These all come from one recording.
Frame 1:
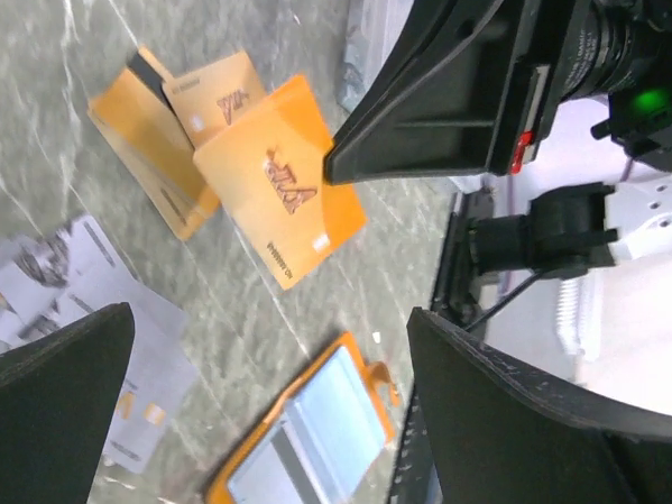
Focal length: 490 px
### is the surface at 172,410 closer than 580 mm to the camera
yes

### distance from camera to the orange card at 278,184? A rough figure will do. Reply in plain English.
200 mm, roughly.

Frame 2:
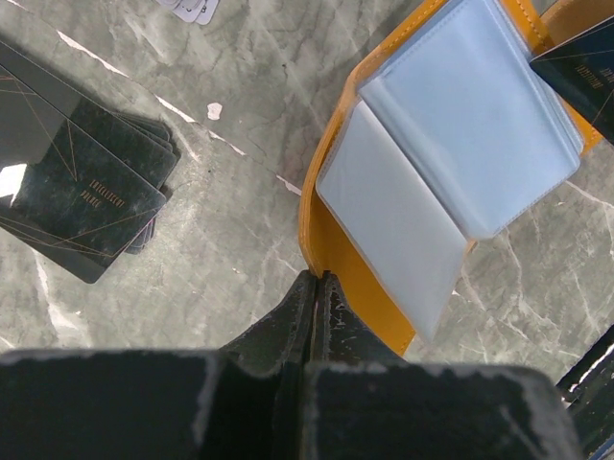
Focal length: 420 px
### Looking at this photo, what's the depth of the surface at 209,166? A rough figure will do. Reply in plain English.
Looks like 184 mm.

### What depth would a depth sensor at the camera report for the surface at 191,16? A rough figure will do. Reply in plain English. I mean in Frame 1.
About 292 mm.

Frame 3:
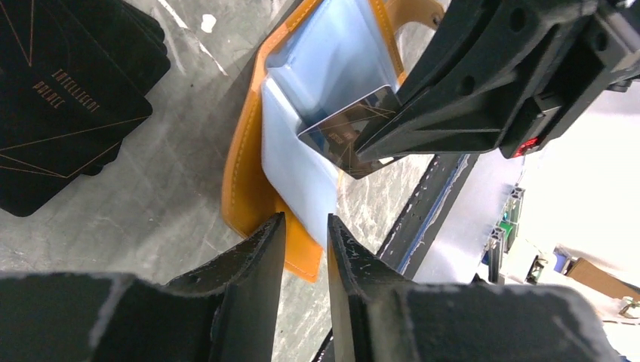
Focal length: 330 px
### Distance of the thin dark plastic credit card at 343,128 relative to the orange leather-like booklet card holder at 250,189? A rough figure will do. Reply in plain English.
About 65 mm, straight-line.

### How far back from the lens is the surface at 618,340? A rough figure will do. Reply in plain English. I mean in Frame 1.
About 1712 mm.

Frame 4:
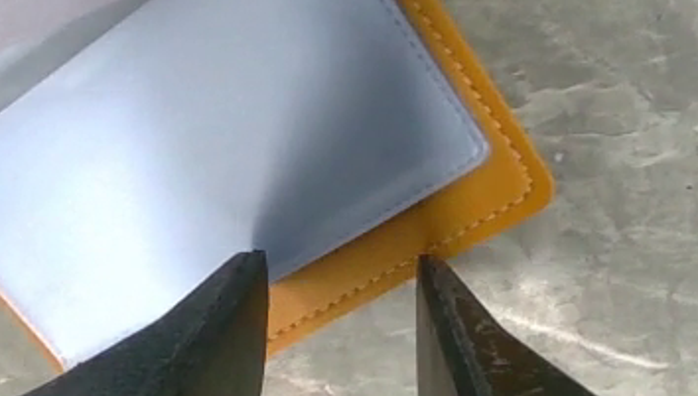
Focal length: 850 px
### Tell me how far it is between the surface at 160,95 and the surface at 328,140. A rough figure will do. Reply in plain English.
It comes to 29 mm.

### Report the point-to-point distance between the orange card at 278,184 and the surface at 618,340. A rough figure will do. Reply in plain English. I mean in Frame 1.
The distance is about 1824 mm.

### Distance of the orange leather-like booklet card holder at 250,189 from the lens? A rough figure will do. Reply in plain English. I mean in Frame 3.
I'd say 140 mm.

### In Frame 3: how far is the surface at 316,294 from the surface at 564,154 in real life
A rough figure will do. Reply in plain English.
Best guess: 1433 mm.

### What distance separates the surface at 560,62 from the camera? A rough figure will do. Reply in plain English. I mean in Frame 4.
Somewhere near 140 mm.

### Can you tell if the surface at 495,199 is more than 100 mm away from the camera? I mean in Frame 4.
yes

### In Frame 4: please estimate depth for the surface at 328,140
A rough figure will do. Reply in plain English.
Estimated at 145 mm.

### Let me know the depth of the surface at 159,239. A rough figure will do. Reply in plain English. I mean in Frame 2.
Roughly 193 mm from the viewpoint.

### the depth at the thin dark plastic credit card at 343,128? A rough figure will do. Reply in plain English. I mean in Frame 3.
About 177 mm from the camera.

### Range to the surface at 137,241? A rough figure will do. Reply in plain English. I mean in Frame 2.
I'd say 191 mm.

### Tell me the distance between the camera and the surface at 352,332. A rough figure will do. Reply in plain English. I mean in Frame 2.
It's 89 mm away.

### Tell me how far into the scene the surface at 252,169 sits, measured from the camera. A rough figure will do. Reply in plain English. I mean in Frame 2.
I'd say 186 mm.

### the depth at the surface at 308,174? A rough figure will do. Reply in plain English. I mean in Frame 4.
About 147 mm from the camera.

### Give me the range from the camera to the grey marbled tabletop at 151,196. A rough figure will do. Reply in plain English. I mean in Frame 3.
That's 136 mm.

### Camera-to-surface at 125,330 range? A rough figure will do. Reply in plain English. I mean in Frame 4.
The depth is 161 mm.

